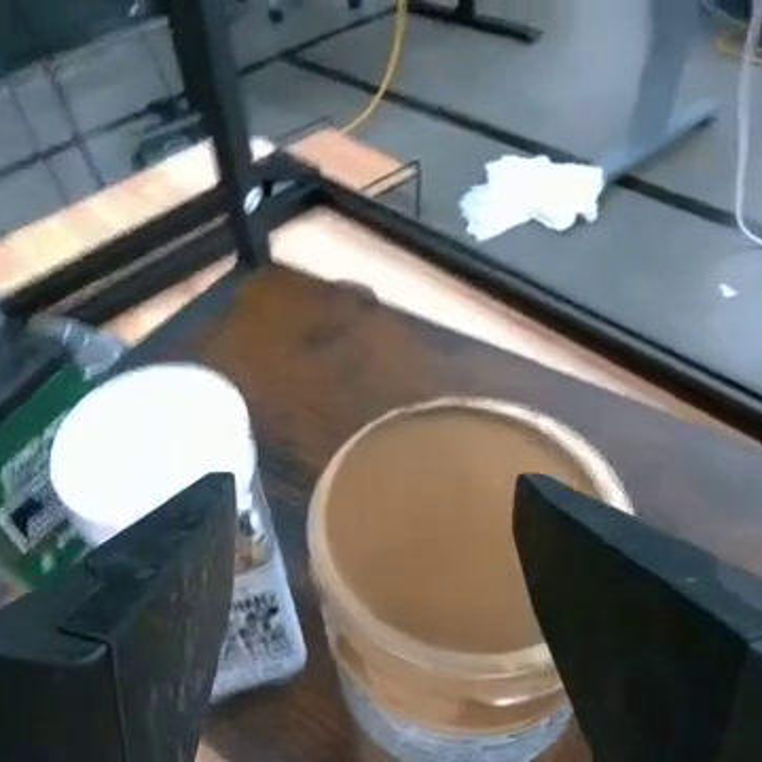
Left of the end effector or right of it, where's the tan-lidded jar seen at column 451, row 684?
In this image, the tan-lidded jar seen at column 451, row 684 sits on the gripper's right.
